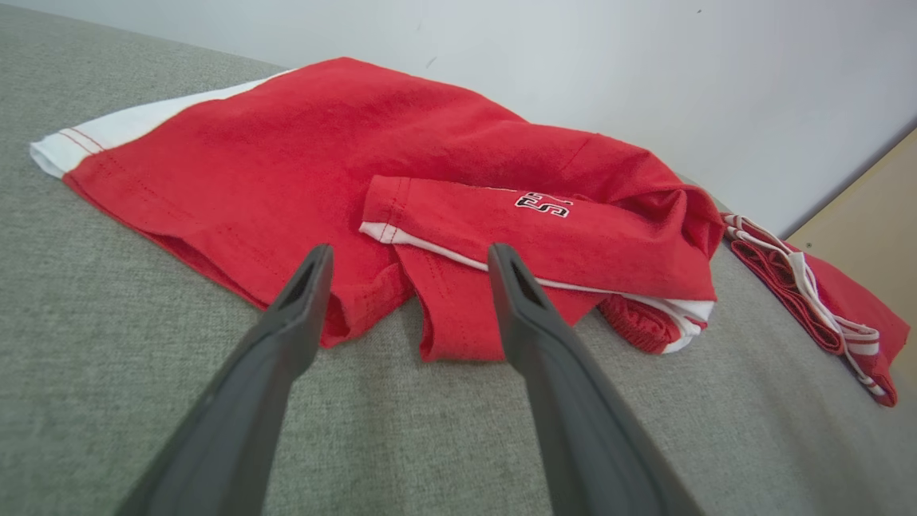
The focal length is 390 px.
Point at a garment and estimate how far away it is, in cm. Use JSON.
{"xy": [258, 169], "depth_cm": 18.2}
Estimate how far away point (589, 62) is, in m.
0.59
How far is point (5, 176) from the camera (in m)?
0.14
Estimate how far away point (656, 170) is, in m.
0.21
